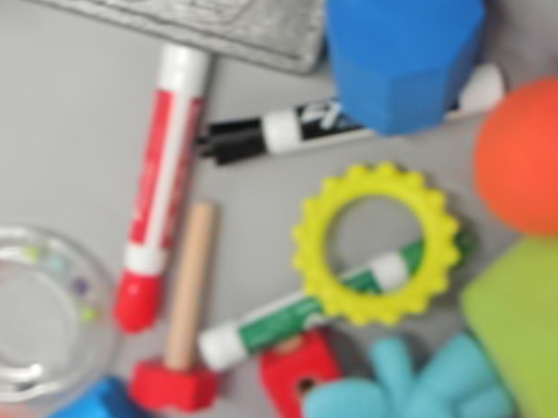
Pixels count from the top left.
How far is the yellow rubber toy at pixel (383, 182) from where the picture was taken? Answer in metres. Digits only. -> 0.37
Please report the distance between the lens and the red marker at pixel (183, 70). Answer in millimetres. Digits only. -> 355
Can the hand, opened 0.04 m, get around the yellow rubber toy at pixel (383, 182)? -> No.
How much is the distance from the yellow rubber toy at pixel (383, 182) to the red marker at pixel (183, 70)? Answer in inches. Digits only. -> 4
